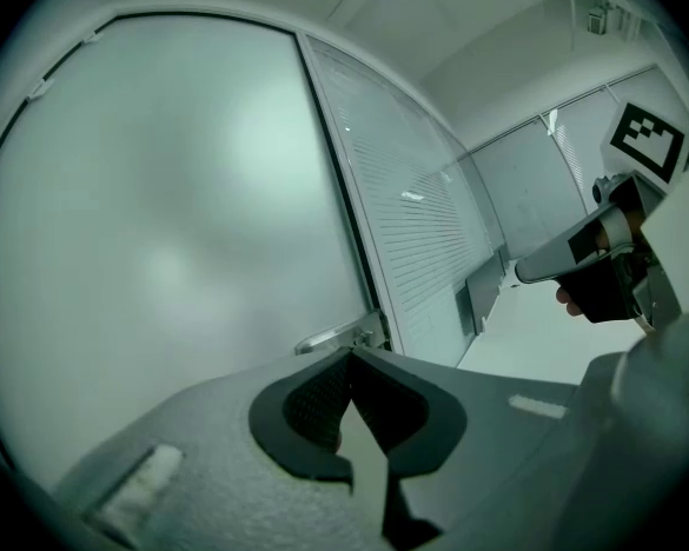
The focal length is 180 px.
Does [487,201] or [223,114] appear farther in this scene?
[487,201]

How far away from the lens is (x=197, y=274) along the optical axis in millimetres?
209

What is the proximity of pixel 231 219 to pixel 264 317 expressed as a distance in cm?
16.3

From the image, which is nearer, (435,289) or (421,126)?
(435,289)

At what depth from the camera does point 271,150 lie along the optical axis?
0.982ft

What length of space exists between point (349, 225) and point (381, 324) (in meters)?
0.222

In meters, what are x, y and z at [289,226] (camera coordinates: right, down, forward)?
(-0.099, -0.087, 0.301)

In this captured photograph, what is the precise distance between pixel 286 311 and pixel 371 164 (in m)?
0.466

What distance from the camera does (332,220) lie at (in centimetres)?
35.8

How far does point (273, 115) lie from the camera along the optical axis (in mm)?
311

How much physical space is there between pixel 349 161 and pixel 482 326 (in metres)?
0.774

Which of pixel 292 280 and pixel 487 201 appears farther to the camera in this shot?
pixel 487 201

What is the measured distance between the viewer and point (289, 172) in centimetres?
31.6

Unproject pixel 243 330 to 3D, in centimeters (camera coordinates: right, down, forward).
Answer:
(-14.7, 8.1, 23.5)

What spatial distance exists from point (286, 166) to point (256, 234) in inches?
6.53

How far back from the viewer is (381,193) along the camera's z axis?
463 millimetres

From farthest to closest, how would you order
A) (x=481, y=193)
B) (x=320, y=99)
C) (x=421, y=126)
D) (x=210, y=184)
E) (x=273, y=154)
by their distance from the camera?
(x=481, y=193) → (x=421, y=126) → (x=320, y=99) → (x=273, y=154) → (x=210, y=184)

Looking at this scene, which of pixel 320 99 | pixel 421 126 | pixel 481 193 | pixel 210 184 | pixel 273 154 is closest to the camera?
pixel 210 184

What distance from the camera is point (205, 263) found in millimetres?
218

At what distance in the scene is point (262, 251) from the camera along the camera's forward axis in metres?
0.269

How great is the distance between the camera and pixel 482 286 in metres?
0.694

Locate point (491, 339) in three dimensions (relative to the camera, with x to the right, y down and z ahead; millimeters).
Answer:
(545, 248, 536)

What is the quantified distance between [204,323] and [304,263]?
18.3 centimetres
